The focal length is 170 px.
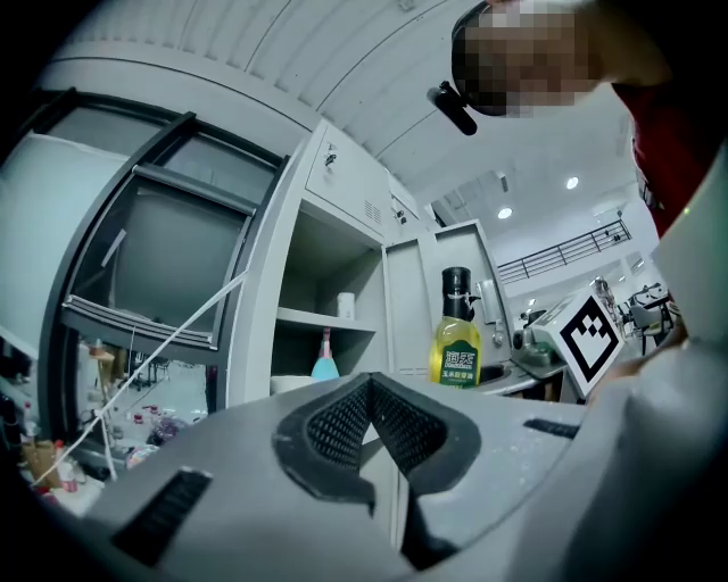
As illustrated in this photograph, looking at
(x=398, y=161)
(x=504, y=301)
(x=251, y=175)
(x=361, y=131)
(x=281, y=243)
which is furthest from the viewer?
(x=398, y=161)

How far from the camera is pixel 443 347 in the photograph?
15.4 centimetres

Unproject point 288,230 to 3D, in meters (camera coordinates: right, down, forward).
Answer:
(-0.133, -0.103, 0.271)

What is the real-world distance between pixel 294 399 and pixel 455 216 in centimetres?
596.4

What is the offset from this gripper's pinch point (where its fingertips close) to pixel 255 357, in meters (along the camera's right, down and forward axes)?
(-0.147, 0.032, 0.076)

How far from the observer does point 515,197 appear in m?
3.751

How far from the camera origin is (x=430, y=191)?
1651mm

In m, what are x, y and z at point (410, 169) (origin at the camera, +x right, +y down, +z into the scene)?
(0.499, -1.362, 1.677)

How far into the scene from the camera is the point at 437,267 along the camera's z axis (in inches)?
15.06

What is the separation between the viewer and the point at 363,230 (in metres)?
0.423

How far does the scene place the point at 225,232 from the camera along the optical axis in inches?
33.69

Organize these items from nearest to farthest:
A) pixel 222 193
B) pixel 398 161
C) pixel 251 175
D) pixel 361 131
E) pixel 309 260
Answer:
pixel 309 260 → pixel 222 193 → pixel 251 175 → pixel 361 131 → pixel 398 161

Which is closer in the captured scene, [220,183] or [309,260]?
[309,260]

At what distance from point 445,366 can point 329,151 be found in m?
0.590

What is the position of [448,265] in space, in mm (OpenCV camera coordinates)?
(195, -58, 380)

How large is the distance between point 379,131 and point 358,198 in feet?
4.945

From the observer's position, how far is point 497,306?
0.958 feet

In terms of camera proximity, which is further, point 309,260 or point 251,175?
point 251,175

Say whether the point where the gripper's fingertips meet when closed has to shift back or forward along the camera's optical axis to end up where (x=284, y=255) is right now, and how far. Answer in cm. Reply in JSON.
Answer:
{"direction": "forward", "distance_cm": 14.5}

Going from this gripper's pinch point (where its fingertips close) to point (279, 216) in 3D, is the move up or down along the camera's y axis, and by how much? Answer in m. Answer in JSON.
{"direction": "up", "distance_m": 0.181}

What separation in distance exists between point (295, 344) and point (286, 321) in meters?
0.389

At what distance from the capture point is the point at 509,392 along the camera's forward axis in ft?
0.327

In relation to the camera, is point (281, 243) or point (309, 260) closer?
point (281, 243)

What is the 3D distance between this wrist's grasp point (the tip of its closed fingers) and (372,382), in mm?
11

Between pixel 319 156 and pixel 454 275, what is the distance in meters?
0.460

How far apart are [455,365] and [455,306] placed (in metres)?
0.061

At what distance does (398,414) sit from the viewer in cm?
7.3
